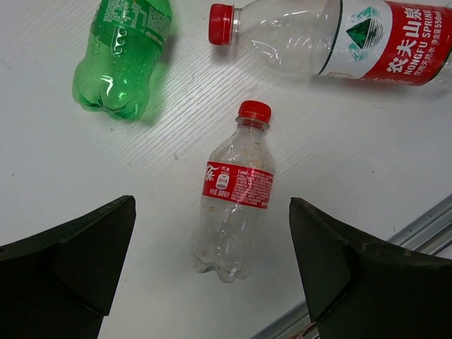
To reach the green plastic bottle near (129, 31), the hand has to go left.
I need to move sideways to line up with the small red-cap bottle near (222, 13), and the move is 0.5cm right.
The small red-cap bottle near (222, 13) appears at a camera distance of 22.6cm.
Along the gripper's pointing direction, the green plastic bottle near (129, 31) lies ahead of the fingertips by 14.3cm.
